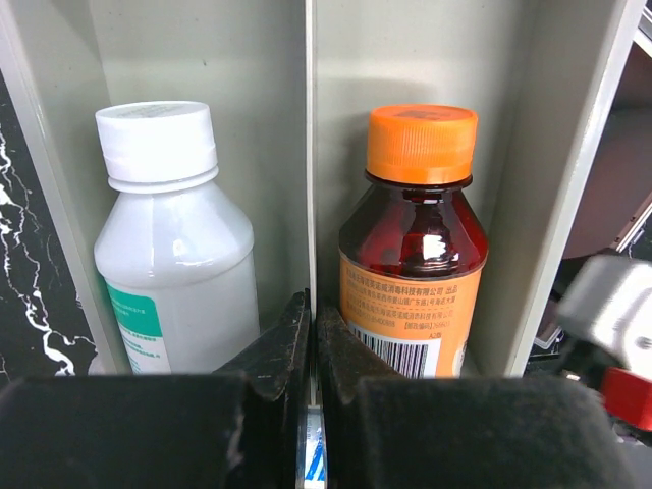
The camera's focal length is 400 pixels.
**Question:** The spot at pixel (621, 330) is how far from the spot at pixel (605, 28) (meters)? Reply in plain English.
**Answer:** My estimate is 0.124 m.

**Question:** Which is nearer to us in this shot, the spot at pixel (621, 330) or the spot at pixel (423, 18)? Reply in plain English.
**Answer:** Going with the spot at pixel (423, 18).

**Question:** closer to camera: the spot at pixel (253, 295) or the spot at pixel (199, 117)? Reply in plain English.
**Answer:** I'd say the spot at pixel (199, 117).

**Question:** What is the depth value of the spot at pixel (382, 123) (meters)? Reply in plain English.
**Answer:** Maybe 0.105 m.

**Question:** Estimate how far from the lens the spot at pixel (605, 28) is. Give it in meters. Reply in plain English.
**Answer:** Maybe 0.093 m.

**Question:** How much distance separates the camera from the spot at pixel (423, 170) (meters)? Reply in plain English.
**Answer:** That's 0.104 m.

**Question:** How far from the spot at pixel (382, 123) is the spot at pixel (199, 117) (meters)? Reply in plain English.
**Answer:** About 0.047 m.

